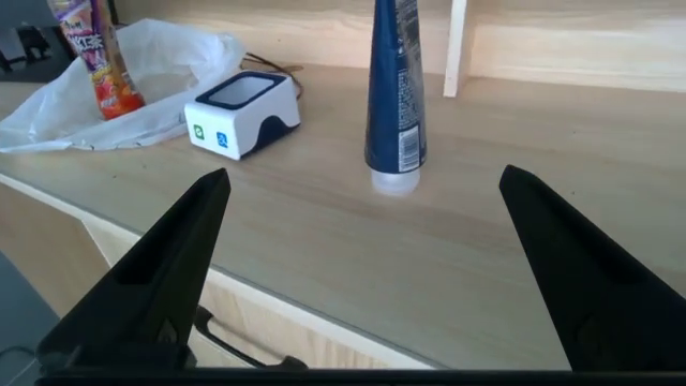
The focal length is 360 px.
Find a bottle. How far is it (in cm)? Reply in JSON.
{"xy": [397, 130], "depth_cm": 28.4}
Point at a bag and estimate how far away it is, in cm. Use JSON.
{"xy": [182, 59], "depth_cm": 64.0}
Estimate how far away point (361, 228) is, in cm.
30.8
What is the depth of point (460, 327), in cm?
22.9
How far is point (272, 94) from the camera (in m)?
0.420
